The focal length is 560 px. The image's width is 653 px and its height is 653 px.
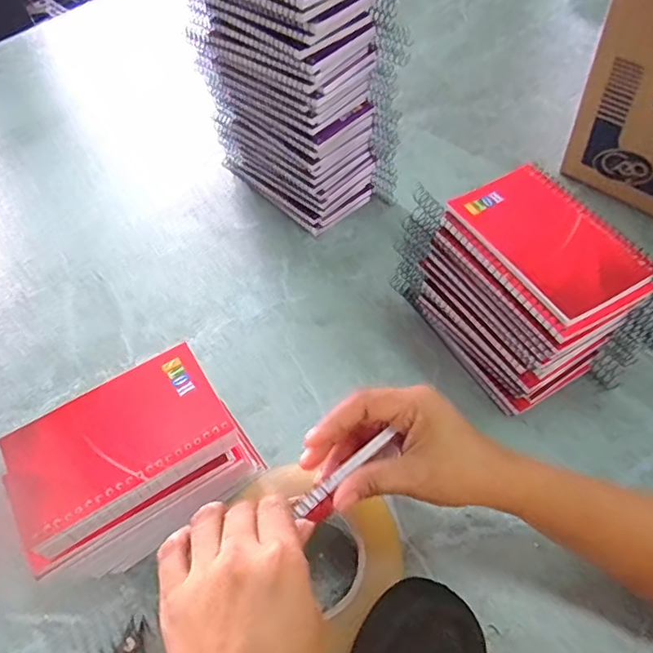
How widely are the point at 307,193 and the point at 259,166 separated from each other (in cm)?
7.7

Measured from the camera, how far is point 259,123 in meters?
0.571

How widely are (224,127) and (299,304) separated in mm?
227

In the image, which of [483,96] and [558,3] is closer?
[483,96]

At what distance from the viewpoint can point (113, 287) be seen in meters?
0.600

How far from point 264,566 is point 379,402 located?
0.113m

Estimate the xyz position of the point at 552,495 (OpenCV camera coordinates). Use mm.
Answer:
(138, 103, 341)

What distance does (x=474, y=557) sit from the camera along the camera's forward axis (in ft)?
1.361

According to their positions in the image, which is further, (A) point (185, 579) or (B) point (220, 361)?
(B) point (220, 361)

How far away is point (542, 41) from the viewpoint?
803 mm

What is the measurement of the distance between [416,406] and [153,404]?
6.74 inches

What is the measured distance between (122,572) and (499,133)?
24.38 inches

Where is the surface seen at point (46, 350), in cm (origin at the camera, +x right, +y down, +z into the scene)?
(-27.3, 2.3, 55.8)

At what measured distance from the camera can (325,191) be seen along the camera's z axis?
23.02 inches

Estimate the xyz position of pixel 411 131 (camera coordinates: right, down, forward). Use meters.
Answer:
(0.108, -0.247, 0.712)

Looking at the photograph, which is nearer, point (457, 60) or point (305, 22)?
point (305, 22)

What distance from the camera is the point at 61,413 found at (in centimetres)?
37.0

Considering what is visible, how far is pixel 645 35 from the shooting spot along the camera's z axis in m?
0.478

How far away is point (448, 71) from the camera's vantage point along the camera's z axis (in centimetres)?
78.8

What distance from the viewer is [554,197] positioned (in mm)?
414

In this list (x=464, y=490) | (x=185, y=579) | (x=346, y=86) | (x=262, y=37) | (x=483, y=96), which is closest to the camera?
(x=185, y=579)

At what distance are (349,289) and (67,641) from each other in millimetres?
374

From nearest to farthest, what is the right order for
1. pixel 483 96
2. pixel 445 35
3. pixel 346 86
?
pixel 346 86, pixel 483 96, pixel 445 35
